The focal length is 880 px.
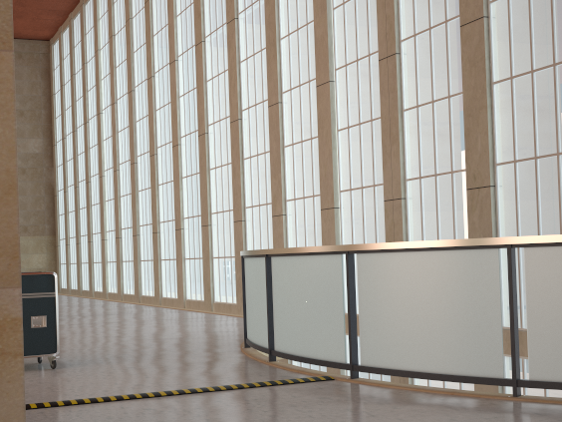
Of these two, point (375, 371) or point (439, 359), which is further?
point (375, 371)

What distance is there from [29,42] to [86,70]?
11.3 metres

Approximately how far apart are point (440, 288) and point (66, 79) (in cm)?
5031

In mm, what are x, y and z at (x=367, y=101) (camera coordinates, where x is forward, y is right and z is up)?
(23097, 2221, 2829)

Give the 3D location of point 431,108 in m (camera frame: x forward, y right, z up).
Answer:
(20.52, 3.45, 2.34)

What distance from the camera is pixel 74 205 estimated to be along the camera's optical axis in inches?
2198

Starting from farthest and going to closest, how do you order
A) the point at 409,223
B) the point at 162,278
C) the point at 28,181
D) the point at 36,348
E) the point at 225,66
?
1. the point at 28,181
2. the point at 162,278
3. the point at 225,66
4. the point at 409,223
5. the point at 36,348

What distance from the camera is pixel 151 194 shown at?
131 feet

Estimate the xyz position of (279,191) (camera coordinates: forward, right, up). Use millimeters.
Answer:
(27634, -54, 617)

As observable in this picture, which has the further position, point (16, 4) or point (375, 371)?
point (16, 4)

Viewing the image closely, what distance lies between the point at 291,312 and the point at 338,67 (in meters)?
12.9

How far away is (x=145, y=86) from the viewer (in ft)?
134

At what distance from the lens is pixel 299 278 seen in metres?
12.6

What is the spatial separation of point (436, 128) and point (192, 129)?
54.4 ft

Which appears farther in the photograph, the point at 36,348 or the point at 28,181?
the point at 28,181

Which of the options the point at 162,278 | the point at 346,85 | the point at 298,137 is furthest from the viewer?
the point at 162,278

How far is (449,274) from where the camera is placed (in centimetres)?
1028

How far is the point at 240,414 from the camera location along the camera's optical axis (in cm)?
919

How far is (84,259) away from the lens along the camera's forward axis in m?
53.5

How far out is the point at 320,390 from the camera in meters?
10.7

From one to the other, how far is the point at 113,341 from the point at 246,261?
4.44 m

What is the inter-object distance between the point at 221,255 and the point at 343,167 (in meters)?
9.63

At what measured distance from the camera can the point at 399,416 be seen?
29.0 ft
